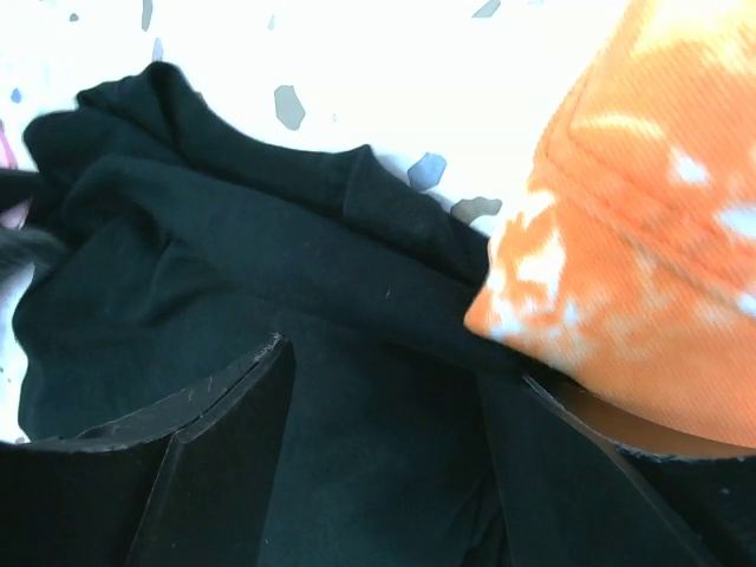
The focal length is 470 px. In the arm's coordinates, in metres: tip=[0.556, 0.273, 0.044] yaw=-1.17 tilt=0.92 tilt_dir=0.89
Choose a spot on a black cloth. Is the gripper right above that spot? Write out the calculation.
Black cloth: pixel (236, 236)
Where the gripper would land: (393, 343)
Error right in the image ~ -0.058 m
Error up in the image ~ 0.035 m
Image right, in the arm's axes = (cos(yaw), sin(yaw)) = (cos(-1.17), sin(-1.17)) = (0.390, -0.921)
Image up, in the arm's axes = (-sin(yaw), cos(yaw)) = (0.921, 0.390)
Move = error right * image right + error up * image up = -0.058 * (0.390, -0.921) + 0.035 * (0.921, 0.390) = (0.010, 0.067) m
Target = tip + move = (0.556, 0.273) + (0.010, 0.067) = (0.566, 0.340) m
Distance to move = sqrt(0.010**2 + 0.067**2) = 0.068 m
Lined up (within 0.02 m)? 0.068 >= 0.02, so no
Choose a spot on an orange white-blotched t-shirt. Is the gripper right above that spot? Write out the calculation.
Orange white-blotched t-shirt: pixel (638, 236)
Where the gripper would land: (393, 343)
Error right in the image ~ 0.074 m
Error up in the image ~ 0.033 m
Image right, in the arm's axes = (cos(yaw), sin(yaw)) = (cos(-1.17), sin(-1.17)) = (0.390, -0.921)
Image up, in the arm's axes = (-sin(yaw), cos(yaw)) = (0.921, 0.390)
Move = error right * image right + error up * image up = 0.074 * (0.390, -0.921) + 0.033 * (0.921, 0.390) = (0.059, -0.055) m
Target = tip + move = (0.556, 0.273) + (0.059, -0.055) = (0.615, 0.218) m
Distance to move = sqrt(0.059**2 + (-0.055)**2) = 0.081 m
Lined up (within 0.02 m)? 0.081 >= 0.02, so no
